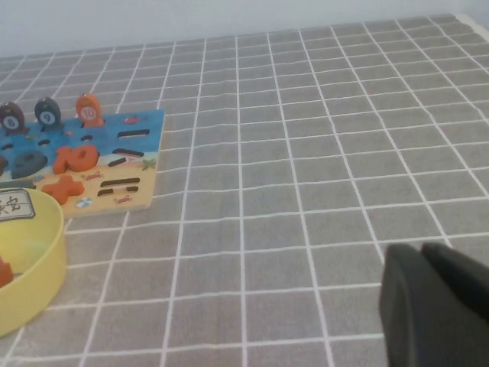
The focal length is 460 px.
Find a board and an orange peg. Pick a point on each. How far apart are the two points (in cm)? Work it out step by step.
Board: at (119, 183), depth ≈ 41.6 cm
Orange peg: at (89, 110), depth ≈ 50.3 cm
Gap in the image plane ≈ 9.7 cm
Depth gap = 50.3 - 41.6 = 8.7 cm
Total distance = sqrt(gap in the image plane^2 + depth gap^2) = sqrt(9.7^2 + 8.7^2) = 13.0 cm
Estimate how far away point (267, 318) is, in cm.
28.7
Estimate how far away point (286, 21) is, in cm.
71.8
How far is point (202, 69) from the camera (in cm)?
62.7
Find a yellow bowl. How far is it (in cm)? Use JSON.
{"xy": [33, 248], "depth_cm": 35.7}
